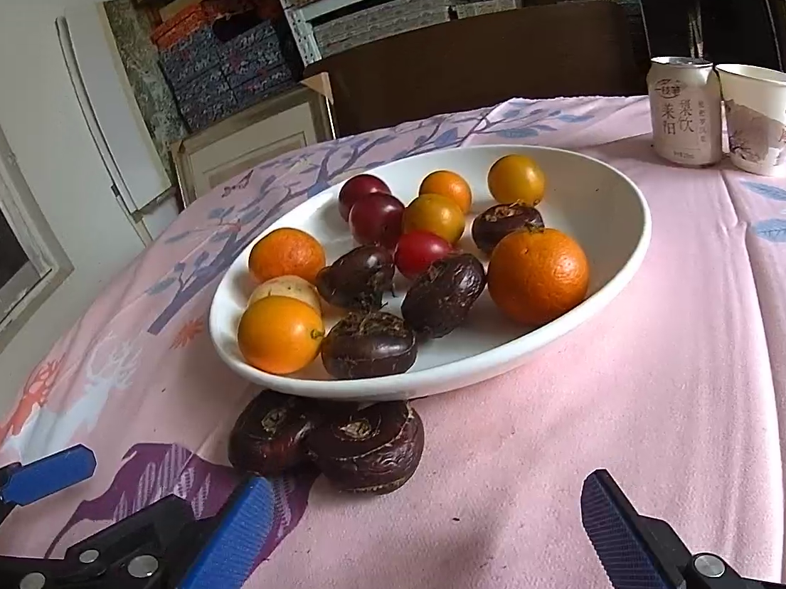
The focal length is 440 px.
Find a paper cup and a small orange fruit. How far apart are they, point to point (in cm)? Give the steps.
Paper cup: at (760, 99), depth ≈ 21.0 cm
Small orange fruit: at (538, 269), depth ≈ 16.8 cm
Offset in the image plane ≈ 25.3 cm
Depth offset = 21.0 - 16.8 = 4.2 cm
Straight-line distance = √(offset in the image plane² + depth offset²) = √(25.3² + 4.2²) = 25.6 cm
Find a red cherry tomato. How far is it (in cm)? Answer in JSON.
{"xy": [356, 186], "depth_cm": 29.6}
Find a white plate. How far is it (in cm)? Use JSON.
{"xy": [594, 202], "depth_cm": 24.4}
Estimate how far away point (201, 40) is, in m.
1.043
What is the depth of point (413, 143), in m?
0.467
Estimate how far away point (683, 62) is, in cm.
25.3
